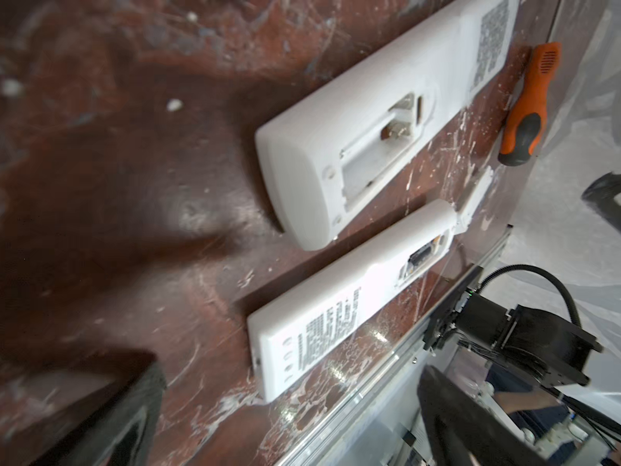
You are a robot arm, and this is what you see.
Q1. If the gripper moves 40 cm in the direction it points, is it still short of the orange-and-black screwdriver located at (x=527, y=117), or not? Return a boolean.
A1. false

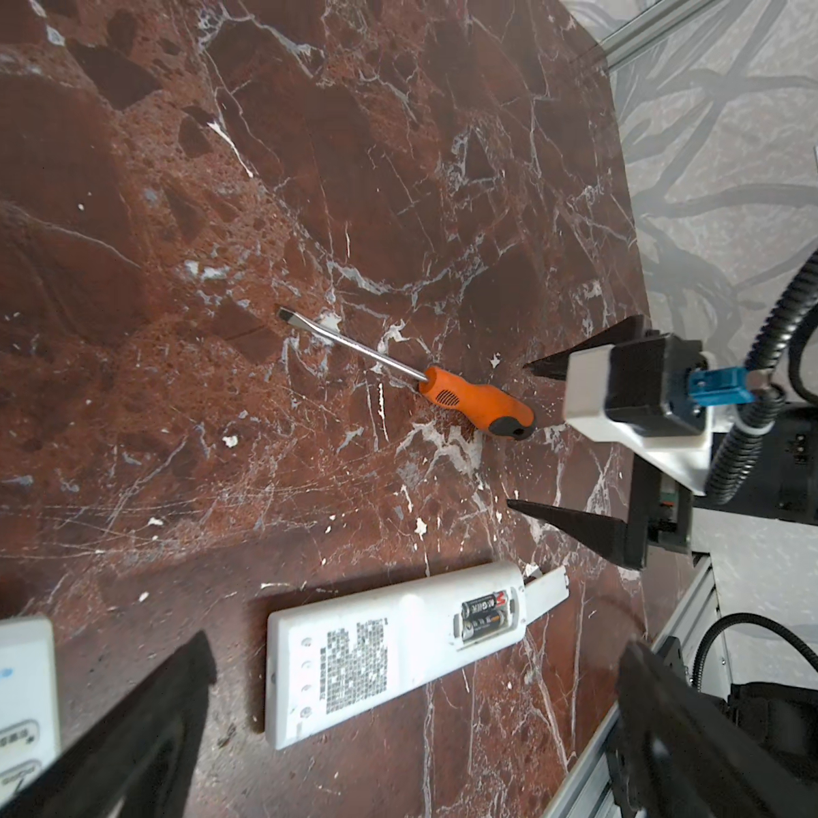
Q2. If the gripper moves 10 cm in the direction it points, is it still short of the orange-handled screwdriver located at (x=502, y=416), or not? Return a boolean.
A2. true

